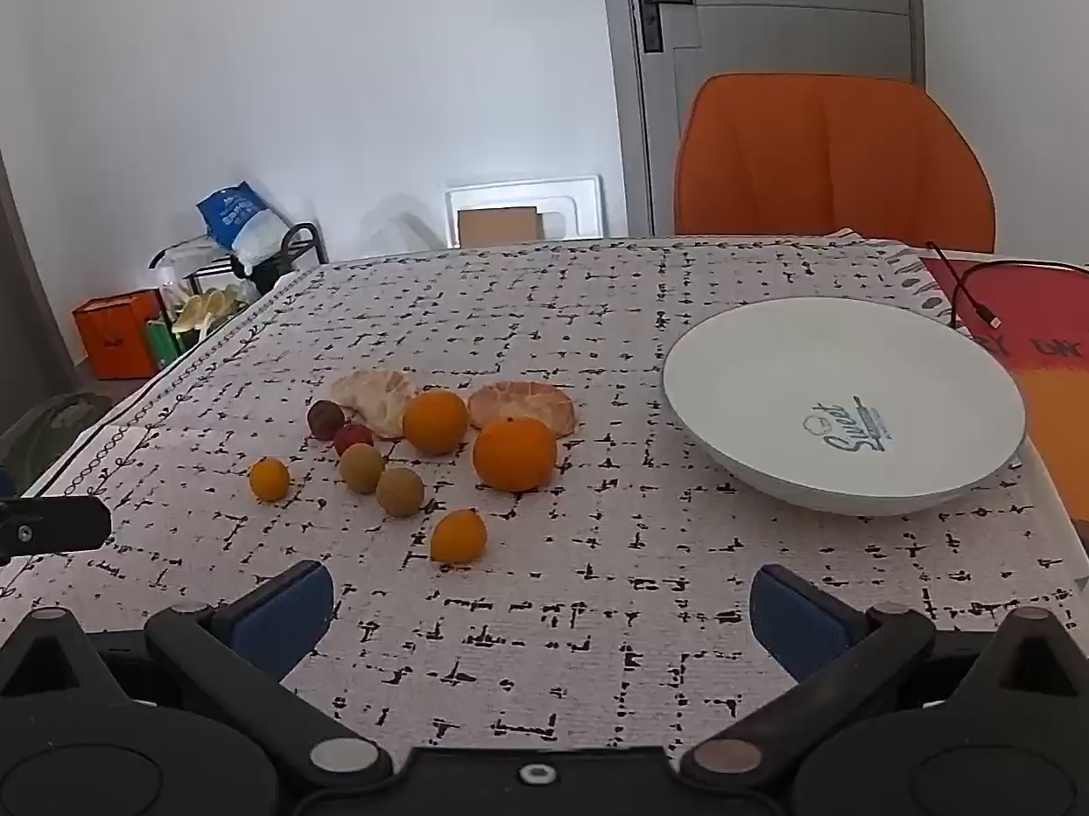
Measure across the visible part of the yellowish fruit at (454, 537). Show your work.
Physical span ≈ 2.6 cm
Edge pixels: (431, 537), (487, 537)
Span in pixels = 487 - 431 = 56 px
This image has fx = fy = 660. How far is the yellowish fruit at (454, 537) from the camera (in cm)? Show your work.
Depth = focal length * physical span / span in pixels = 660 * 2.6 / 56 = 30.6 cm
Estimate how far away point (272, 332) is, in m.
0.575
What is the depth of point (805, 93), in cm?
80.2
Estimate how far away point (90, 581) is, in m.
0.303
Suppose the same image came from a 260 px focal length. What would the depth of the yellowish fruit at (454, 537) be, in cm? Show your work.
Depth = focal length * physical span / span in pixels = 260 * 2.6 / 56 = 12.1 cm
